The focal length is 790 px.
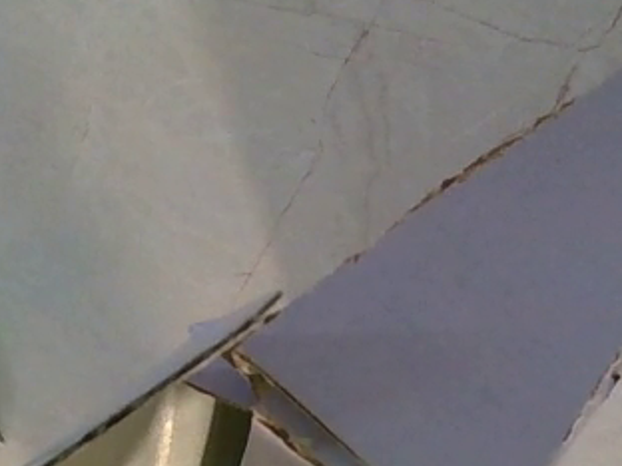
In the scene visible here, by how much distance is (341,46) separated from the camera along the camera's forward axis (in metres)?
0.21

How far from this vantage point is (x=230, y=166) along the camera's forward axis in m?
0.25

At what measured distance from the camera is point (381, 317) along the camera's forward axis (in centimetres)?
9.0

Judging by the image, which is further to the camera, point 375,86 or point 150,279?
point 150,279

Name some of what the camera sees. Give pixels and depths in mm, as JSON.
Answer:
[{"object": "lavender panel", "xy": [519, 313], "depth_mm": 95}]

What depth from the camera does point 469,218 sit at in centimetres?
10.8

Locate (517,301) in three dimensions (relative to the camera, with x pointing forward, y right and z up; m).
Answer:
(0.097, 0.026, -0.009)

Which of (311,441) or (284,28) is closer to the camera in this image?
(311,441)

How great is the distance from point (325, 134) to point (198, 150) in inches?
2.06

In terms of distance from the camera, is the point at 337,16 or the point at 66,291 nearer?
the point at 337,16

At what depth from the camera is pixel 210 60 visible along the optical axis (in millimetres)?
239

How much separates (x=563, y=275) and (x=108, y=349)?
0.27 m

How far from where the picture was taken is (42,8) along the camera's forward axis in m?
0.28

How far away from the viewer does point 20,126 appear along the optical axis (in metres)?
0.31

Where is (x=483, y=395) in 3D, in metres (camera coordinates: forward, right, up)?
(0.085, 0.019, -0.018)

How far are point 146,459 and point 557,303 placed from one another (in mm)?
54

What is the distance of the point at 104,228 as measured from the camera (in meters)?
0.30
